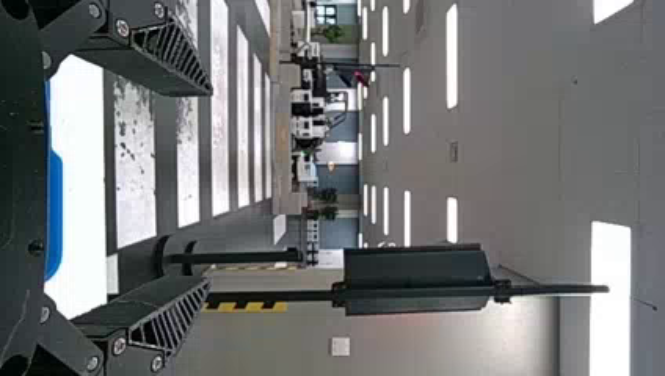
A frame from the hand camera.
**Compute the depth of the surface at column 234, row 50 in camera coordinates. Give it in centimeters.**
397.7 centimeters.

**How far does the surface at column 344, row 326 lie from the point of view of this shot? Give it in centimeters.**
233.8 centimeters.

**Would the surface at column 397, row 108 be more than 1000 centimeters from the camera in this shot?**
Nope.

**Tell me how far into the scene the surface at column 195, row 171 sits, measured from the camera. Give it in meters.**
2.792 meters.

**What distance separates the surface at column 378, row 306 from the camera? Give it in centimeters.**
169.7 centimeters.

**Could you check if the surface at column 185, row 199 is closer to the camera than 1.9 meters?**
Nope.

